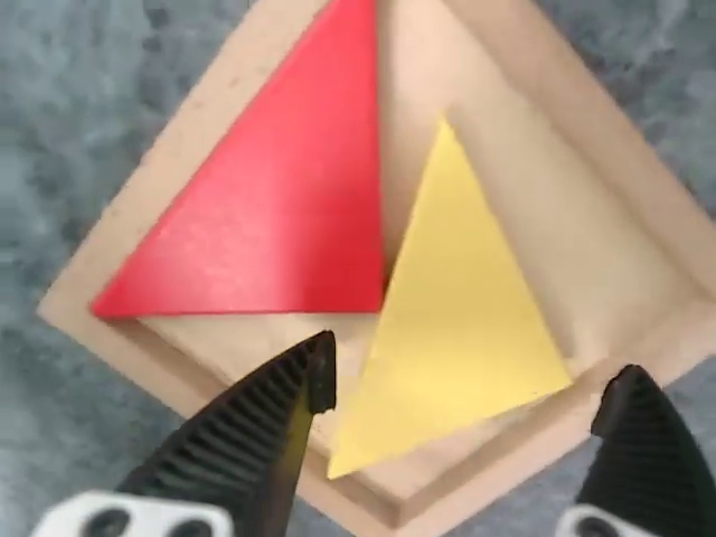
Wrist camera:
Answer this for the image: the spot at pixel <27, 260> closer to the camera than the spot at pixel <231, 487>?
(a) No
(b) Yes
Answer:
a
Tell me how far into the scene the spot at pixel <403, 169> sits, measured from the camera.
(a) 24.6 cm
(b) 5.7 cm
(c) 11.9 cm
Answer:
c
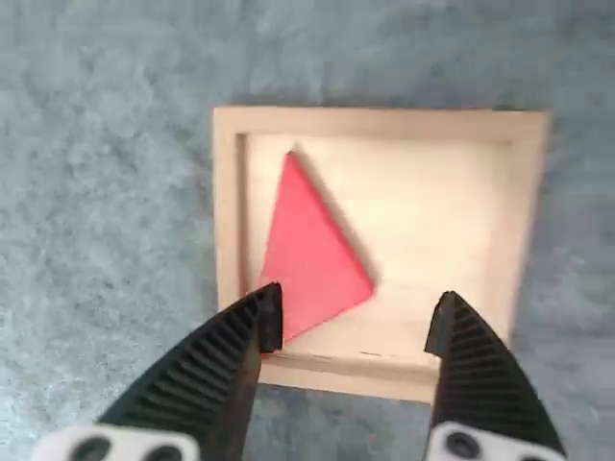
Answer this for the image: the spot at pixel <29, 426> closer to the camera than the spot at pixel <268, 75>?
(a) No
(b) Yes
Answer:
a
Tell me how far into the scene the spot at pixel <610, 153> sits, measured from the camera.
(a) 4.2 cm
(b) 6.5 cm
(c) 10.3 cm
(d) 16.1 cm
Answer:
d
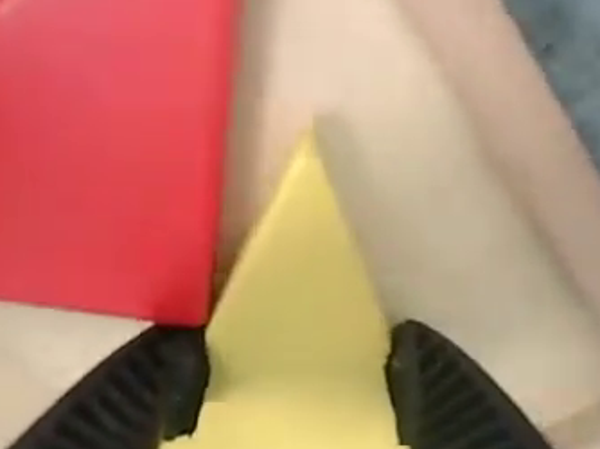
Answer this for the image: the spot at pixel <599, 202> closer to the camera than the spot at pixel <44, 424>?
(a) Yes
(b) No
Answer:
b
Tell me how far into the scene the spot at pixel <408, 40> sits, measured from the camera.
(a) 11.6 cm
(b) 18.2 cm
Answer:
a
